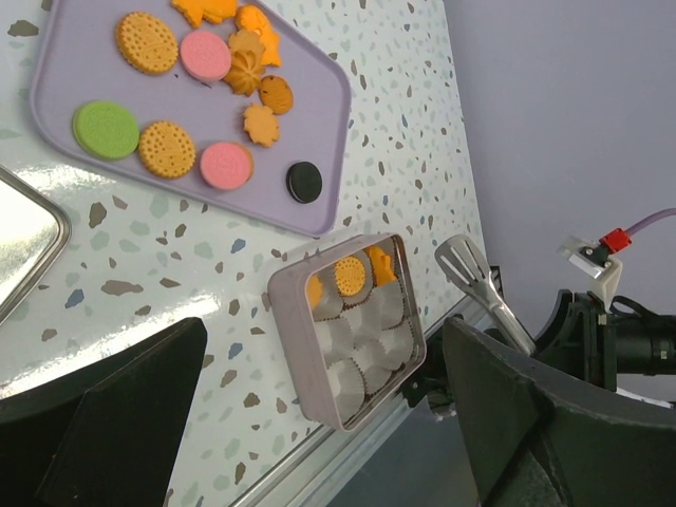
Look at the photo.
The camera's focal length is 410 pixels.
**Question:** What distance separates the point at <452, 245> from the camera? Answer in centimetres.
**Answer:** 43.0

**Question:** What depth would a depth sensor at the camera report for the point at <447, 76>? Answer in centimetres.
**Answer:** 74.3

**Question:** How far off is the point at <110, 142> from whoever took this picture? Answer in centimetres.
**Answer:** 31.4

